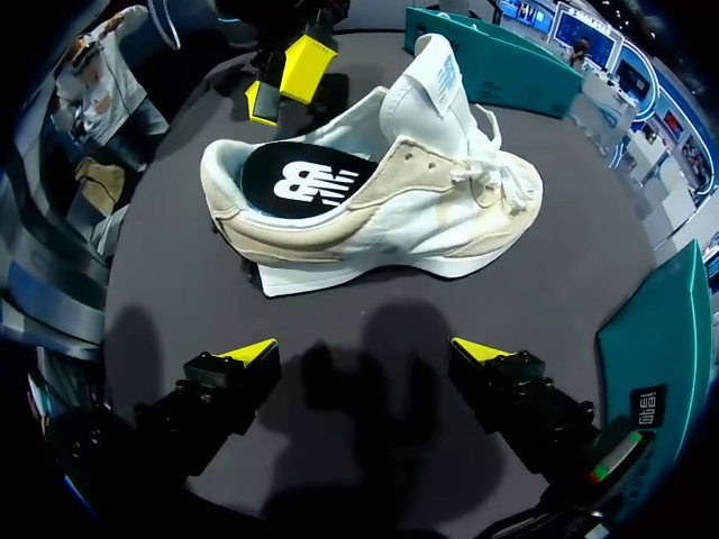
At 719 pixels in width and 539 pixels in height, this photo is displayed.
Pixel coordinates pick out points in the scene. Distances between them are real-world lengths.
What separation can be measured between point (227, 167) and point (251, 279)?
0.114 metres

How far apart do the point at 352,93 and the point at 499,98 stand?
0.271 meters

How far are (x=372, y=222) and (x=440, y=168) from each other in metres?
0.047

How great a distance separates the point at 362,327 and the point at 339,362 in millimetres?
33

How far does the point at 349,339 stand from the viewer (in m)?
0.177

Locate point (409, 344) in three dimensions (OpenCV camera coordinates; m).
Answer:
(0.035, 0.067, 0.175)

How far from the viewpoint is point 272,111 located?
13.7 cm

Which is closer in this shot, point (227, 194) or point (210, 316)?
point (227, 194)

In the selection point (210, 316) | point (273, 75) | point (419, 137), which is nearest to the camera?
point (419, 137)

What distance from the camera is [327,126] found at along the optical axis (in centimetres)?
14.4

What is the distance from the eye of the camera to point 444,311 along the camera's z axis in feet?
0.606

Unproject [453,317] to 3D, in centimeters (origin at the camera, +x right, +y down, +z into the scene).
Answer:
(7.3, 4.8, 18.3)

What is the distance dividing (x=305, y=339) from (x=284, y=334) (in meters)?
0.018

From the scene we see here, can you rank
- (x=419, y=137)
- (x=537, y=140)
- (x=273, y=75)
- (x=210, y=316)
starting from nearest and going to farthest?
(x=419, y=137) → (x=273, y=75) → (x=210, y=316) → (x=537, y=140)

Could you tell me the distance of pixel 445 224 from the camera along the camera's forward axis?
5.70 inches

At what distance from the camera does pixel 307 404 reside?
15.5cm

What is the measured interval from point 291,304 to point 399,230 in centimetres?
11.1

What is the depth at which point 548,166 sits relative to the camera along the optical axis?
264 millimetres

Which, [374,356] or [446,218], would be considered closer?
[446,218]

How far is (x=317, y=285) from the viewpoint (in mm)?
185

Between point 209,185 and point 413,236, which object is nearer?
point 209,185

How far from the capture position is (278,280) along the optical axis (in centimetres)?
17.4

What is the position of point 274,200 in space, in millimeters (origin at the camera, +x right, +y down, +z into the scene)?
(-52, -34, 129)
